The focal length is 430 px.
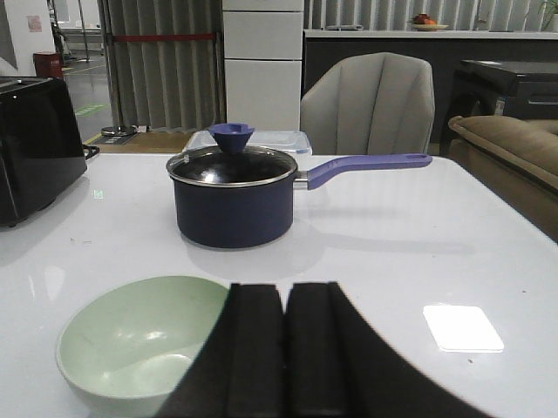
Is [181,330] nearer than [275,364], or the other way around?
[275,364]

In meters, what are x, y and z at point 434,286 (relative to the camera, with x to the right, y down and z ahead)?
(0.174, 0.096, 0.476)

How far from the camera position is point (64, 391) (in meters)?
0.337

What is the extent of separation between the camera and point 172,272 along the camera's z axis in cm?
49.6

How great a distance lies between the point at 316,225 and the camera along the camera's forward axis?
615mm

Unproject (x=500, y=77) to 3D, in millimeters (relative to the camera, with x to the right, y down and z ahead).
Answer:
(933, -503, 1800)

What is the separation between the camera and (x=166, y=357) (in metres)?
0.372

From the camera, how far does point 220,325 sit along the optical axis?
9.5cm

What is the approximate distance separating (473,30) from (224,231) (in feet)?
12.019

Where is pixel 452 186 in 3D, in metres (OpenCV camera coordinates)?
(0.313, -0.021, 0.765)

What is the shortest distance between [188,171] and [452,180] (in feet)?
1.637

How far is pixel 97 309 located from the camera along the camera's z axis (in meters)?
0.358

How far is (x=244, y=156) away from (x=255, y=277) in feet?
0.568

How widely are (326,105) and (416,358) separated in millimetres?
1291

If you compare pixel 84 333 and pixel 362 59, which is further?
pixel 362 59

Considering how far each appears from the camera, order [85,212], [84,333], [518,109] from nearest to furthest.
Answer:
[84,333] < [85,212] < [518,109]

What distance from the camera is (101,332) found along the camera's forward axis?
0.364 meters

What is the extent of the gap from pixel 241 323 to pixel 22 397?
0.324 m

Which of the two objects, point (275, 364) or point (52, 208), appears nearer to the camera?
point (275, 364)

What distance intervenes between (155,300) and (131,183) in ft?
1.373

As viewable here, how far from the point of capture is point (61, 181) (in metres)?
0.686

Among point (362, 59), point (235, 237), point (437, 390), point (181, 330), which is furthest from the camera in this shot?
point (362, 59)

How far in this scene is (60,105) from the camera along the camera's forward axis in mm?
688
